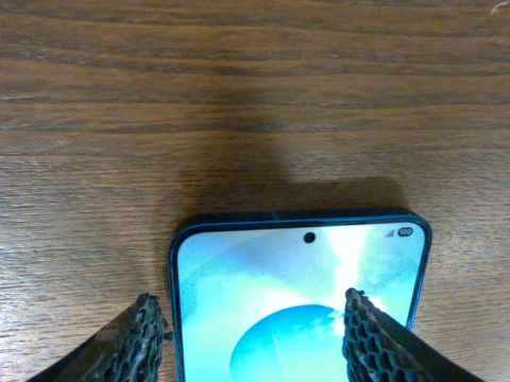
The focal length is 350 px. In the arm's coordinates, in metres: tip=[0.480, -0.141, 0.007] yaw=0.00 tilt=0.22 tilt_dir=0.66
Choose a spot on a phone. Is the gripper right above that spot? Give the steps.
Phone: pixel (266, 268)
Where the gripper would land: (248, 300)
Error right in the image ≈ 0.005 m
Error up in the image ≈ 0.010 m
Image right, in the arm's axes = (cos(yaw), sin(yaw)) = (cos(0.00), sin(0.00)) = (1.000, 0.000)
Image up, in the arm's axes = (-sin(yaw), cos(yaw)) = (0.000, 1.000)
Move = error right · image right + error up · image up = 0.005 · (1.000, 0.000) + 0.010 · (0.000, 1.000) = (0.005, 0.010) m
Target = tip + move = (0.480, -0.141) + (0.005, 0.010) = (0.485, -0.131) m
Distance to move = √(0.005² + 0.010²) = 0.011 m
Lined up (within 0.02 m)? 0.011 < 0.02, so yes
